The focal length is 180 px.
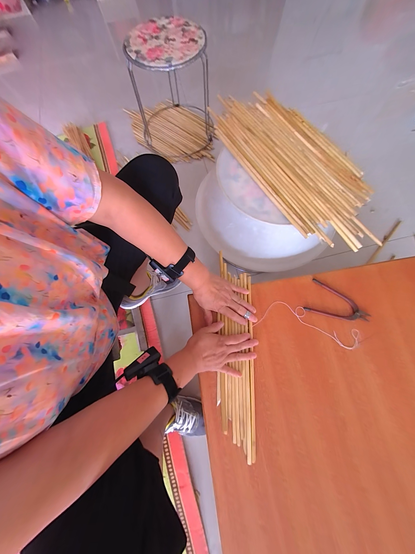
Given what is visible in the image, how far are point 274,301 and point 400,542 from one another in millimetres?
494

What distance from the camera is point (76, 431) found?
0.747ft

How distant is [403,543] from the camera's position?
0.344m

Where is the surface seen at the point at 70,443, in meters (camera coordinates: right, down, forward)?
(-0.161, 0.195, 0.215)

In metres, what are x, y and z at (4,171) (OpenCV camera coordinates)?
(-0.183, -0.094, 0.164)

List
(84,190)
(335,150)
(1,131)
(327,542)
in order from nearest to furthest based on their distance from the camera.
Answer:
1. (1,131)
2. (84,190)
3. (327,542)
4. (335,150)

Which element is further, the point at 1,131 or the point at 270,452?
the point at 270,452

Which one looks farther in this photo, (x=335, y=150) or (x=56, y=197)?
(x=335, y=150)

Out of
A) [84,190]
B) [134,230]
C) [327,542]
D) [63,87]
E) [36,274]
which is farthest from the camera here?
[63,87]

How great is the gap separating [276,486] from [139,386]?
1.198ft

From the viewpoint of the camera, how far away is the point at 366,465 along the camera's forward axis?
37.5 centimetres

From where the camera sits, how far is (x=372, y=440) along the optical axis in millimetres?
389

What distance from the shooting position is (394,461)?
14.86 inches

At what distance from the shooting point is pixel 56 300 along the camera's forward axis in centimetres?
21.9

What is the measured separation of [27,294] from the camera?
18.6cm

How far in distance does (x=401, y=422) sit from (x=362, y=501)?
0.174 meters

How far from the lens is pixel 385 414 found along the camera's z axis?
0.400 metres

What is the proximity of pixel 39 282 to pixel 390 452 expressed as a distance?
0.692 metres

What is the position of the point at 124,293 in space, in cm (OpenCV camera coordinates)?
(-19.9, 3.9, 44.1)

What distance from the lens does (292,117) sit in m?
0.516

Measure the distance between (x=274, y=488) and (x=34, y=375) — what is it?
1.634 feet

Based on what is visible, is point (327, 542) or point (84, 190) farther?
point (327, 542)

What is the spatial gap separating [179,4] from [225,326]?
2.495m
